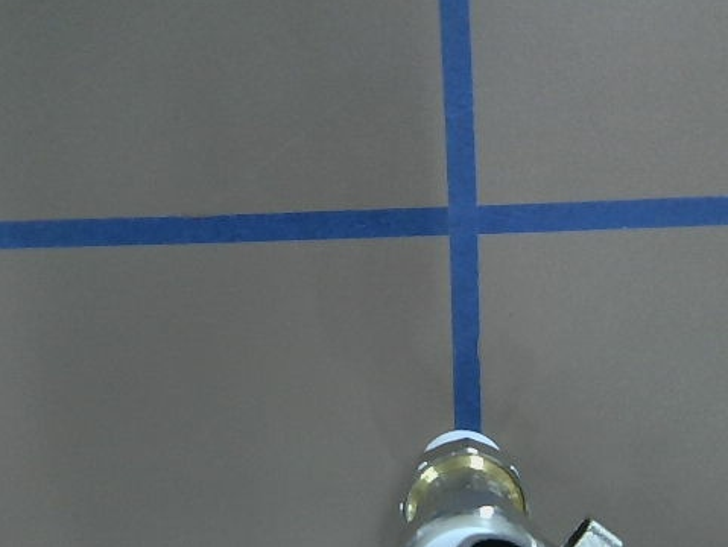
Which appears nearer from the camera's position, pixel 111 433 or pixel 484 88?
pixel 484 88

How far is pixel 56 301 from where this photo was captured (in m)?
0.266

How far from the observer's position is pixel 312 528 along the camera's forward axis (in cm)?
26.5

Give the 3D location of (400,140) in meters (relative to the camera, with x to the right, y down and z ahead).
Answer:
(0.013, -0.046, 0.244)

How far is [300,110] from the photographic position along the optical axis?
24.7cm

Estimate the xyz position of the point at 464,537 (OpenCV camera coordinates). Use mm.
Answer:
(26, 70, 180)

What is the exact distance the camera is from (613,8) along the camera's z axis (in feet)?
0.756

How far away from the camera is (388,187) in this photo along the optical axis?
24.6 centimetres

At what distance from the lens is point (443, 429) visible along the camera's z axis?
0.255 m

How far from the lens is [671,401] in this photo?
244 millimetres

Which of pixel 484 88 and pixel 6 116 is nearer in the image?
pixel 484 88

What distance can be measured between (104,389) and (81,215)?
0.065 m

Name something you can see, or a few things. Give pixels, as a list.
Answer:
- PPR valve (461, 496)

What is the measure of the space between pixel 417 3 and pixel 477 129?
46mm

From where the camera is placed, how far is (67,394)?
270mm

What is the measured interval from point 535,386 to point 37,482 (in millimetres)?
194

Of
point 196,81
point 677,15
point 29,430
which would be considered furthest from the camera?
point 29,430

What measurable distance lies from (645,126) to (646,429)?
10.7cm
